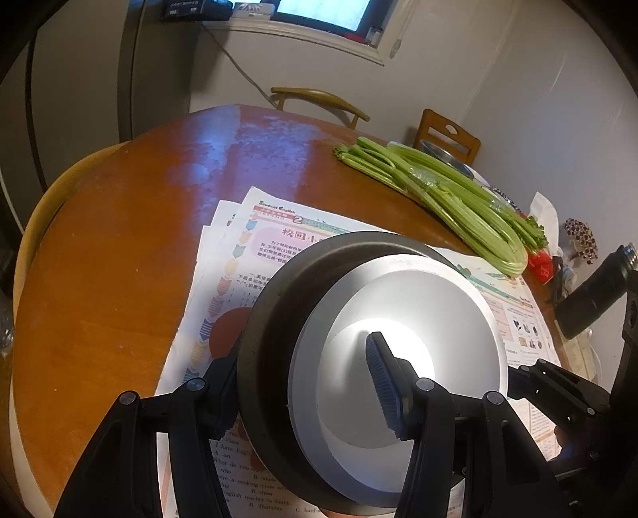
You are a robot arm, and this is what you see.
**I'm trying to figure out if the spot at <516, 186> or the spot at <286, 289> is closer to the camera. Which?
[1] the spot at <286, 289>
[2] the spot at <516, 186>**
[1] the spot at <286, 289>

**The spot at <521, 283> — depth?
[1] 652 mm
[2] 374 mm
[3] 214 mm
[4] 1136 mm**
[2] 374 mm

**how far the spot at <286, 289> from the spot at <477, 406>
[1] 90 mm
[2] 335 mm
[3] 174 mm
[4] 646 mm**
[1] 90 mm

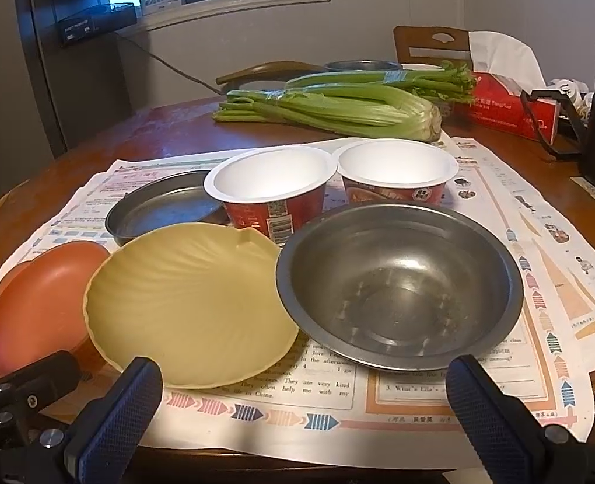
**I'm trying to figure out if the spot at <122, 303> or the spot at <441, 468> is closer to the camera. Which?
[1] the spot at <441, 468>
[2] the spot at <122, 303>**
[1] the spot at <441, 468>

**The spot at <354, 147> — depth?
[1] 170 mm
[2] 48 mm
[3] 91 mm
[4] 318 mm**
[4] 318 mm

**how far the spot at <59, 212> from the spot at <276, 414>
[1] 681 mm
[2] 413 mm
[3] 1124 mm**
[2] 413 mm

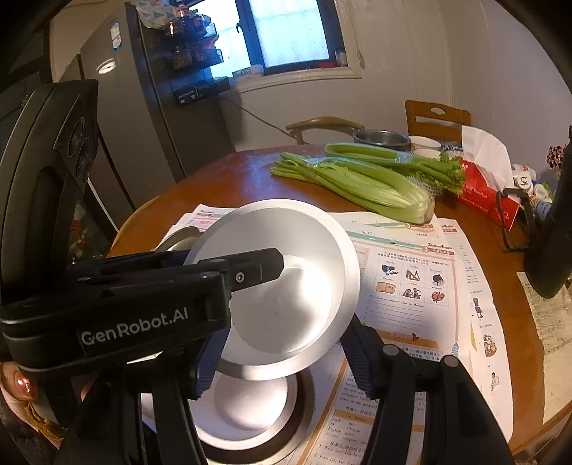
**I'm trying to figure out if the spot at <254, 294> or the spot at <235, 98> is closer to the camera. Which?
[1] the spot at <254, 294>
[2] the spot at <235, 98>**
[1] the spot at <254, 294>

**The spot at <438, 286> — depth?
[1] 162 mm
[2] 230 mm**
[2] 230 mm

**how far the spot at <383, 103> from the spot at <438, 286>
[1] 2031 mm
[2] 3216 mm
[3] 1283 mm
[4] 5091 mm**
[3] 1283 mm

